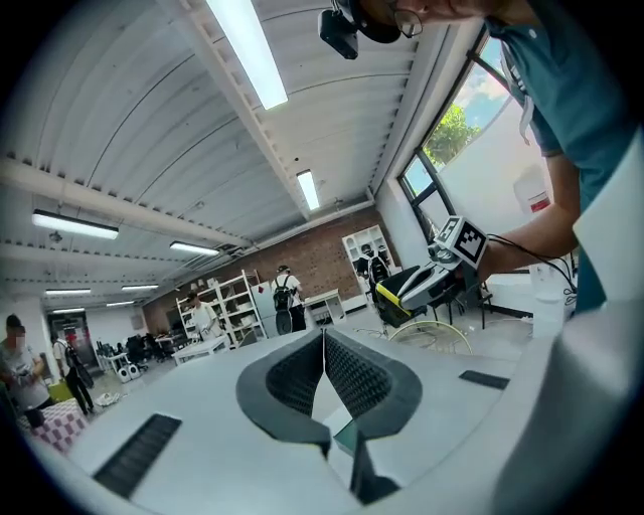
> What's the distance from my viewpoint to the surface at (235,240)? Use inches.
226.1 in
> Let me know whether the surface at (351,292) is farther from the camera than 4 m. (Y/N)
Y
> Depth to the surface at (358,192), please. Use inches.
243.7 in
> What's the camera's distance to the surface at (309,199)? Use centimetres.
424.9 cm
